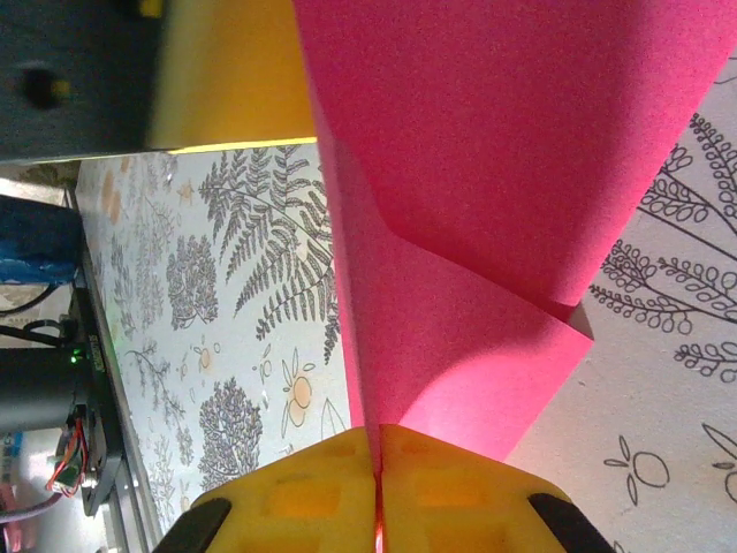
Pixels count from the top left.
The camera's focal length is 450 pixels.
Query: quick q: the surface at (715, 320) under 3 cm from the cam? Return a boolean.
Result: false
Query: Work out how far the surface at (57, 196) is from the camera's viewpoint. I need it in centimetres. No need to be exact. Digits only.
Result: 56
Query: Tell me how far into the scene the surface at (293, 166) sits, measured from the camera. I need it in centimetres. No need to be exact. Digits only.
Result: 17
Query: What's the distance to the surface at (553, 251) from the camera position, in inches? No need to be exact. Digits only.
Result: 4
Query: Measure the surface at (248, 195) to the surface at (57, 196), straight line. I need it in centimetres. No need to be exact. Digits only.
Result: 50
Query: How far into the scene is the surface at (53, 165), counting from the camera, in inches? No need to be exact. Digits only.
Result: 21
